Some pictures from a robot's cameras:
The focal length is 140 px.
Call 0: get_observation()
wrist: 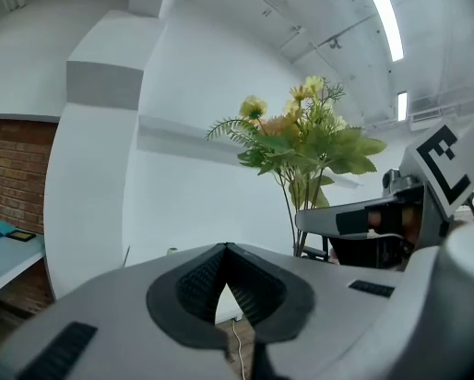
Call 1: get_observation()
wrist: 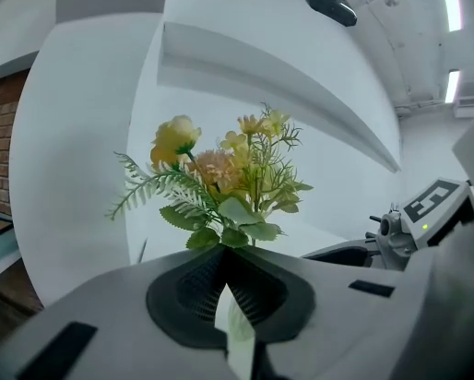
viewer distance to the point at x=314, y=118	69.2cm
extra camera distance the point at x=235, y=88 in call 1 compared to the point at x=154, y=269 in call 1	41.2cm
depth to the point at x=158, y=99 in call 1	36.1cm
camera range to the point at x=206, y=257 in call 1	8.3cm
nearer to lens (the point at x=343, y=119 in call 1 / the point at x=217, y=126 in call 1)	the point at x=217, y=126 in call 1
